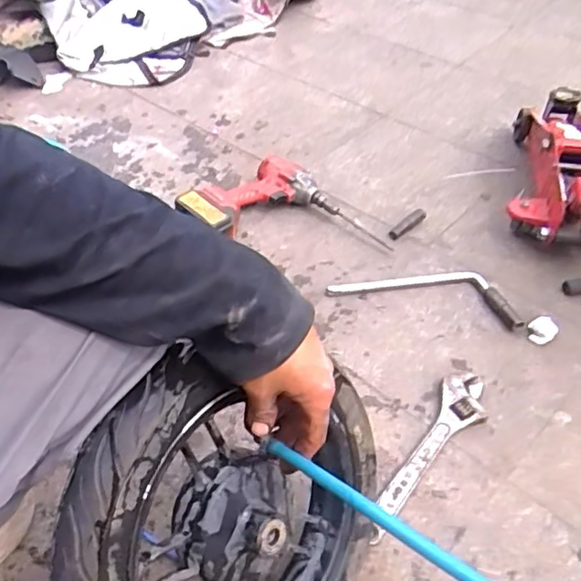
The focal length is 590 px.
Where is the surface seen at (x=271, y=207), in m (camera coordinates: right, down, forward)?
(-0.041, -0.153, 1.094)

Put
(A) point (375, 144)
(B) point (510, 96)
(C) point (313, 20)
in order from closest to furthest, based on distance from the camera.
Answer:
(A) point (375, 144)
(B) point (510, 96)
(C) point (313, 20)

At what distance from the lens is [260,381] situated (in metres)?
0.440

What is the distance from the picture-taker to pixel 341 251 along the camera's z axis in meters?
1.034

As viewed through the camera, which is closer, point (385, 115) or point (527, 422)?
point (527, 422)

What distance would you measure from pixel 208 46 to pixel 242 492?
4.361ft

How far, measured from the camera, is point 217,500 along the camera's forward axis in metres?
0.499

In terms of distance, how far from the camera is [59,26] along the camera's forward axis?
4.741 ft

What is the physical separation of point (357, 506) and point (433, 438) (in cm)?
38.5

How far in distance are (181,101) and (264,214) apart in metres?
0.475

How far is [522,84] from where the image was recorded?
143.1 centimetres

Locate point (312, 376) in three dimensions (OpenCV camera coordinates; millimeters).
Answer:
(14, 65, 448)

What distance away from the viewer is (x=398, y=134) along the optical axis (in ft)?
4.220

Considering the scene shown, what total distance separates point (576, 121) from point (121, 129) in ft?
2.958

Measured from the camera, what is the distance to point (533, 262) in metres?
1.036

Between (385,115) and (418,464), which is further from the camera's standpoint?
(385,115)

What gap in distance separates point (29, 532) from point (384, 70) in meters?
1.302

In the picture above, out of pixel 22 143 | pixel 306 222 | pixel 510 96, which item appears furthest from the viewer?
pixel 510 96

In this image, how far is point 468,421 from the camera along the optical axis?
2.642ft

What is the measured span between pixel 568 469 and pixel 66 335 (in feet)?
2.144

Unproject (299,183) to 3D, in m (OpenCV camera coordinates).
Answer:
(0.008, -0.195, 1.083)

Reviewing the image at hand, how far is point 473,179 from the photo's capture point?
1.193m

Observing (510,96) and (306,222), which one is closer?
(306,222)
